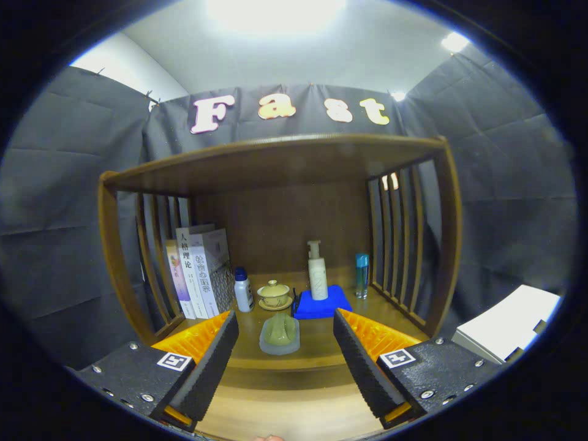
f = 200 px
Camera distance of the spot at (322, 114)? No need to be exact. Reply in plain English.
Around 1125 mm.
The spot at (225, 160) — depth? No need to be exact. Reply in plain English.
Close to 253 mm.
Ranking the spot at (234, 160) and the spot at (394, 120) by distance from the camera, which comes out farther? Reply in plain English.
I think the spot at (394, 120).
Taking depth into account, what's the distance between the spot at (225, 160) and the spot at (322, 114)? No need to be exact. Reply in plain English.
Around 1153 mm, point to point.
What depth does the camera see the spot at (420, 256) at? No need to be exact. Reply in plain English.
324 mm from the camera.
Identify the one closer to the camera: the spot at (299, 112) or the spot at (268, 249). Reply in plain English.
It looks like the spot at (268, 249) is nearer.
